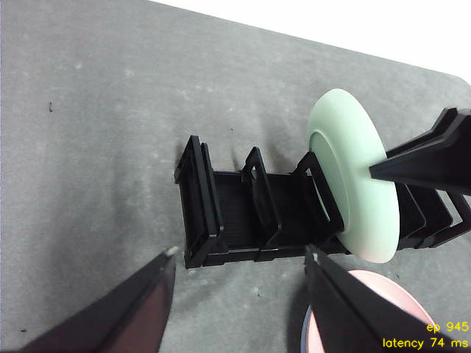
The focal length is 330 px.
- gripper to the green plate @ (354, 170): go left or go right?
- Right
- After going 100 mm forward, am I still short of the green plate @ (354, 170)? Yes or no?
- Yes
